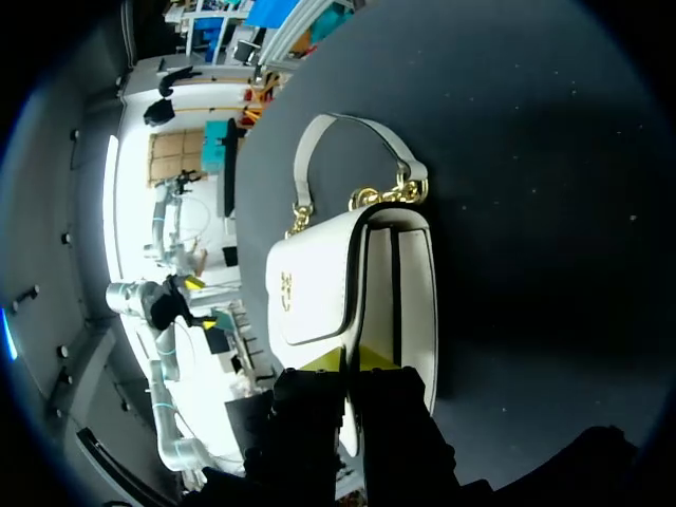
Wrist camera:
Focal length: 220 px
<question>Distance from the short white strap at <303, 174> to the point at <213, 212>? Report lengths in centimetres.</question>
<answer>293.4</answer>
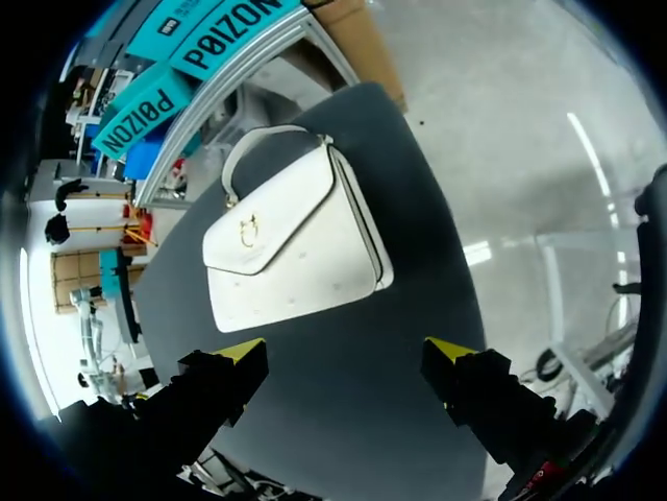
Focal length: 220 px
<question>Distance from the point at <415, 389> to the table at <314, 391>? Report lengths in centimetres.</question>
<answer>13.0</answer>
